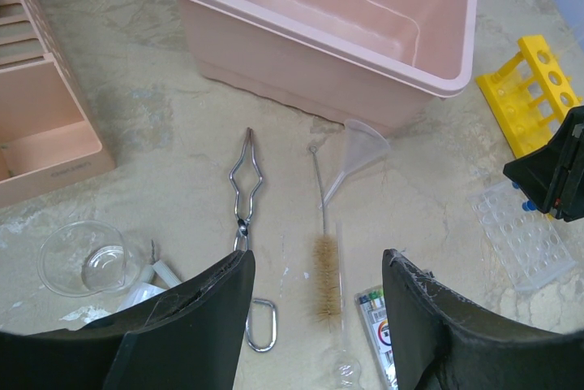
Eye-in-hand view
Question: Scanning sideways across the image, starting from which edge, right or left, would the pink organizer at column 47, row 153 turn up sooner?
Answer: Left

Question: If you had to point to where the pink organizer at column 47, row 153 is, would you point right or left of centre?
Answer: Left

